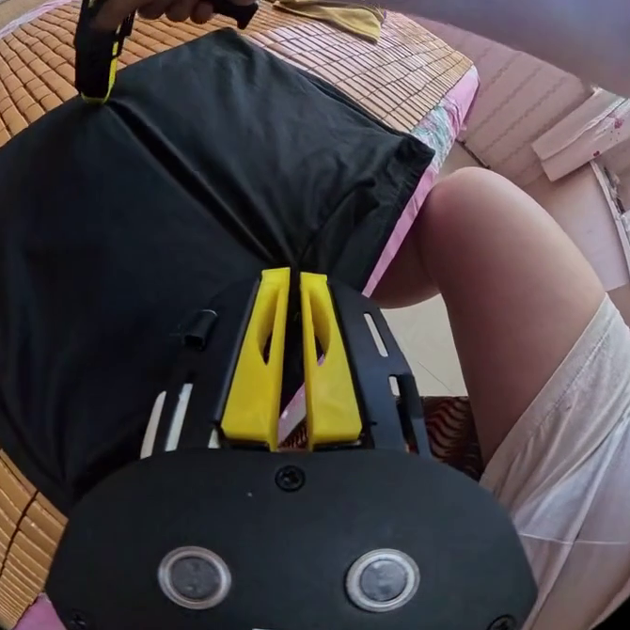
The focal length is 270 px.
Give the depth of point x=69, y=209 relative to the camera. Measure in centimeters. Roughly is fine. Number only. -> 13
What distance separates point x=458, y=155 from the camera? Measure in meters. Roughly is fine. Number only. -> 1.28
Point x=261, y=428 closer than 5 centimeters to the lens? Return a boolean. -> False
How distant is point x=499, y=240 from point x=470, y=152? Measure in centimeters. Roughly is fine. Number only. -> 164
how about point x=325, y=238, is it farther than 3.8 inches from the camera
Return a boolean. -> True
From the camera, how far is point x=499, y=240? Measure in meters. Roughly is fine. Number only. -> 0.23
